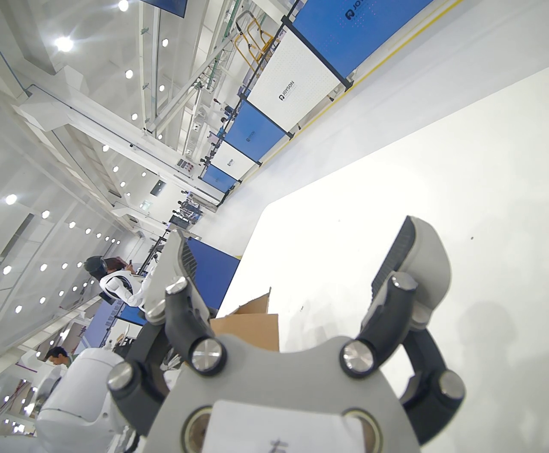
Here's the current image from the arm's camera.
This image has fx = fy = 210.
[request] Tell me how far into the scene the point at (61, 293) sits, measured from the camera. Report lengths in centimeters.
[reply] about 492.9 centimeters
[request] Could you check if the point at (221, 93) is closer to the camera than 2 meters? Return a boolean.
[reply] false
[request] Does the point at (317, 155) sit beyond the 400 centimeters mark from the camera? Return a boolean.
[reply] false
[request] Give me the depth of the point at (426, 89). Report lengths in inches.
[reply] about 60.2 inches
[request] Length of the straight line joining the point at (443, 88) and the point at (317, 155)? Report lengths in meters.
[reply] about 1.372 meters
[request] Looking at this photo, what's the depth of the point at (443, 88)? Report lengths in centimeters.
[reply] about 139.2 centimeters
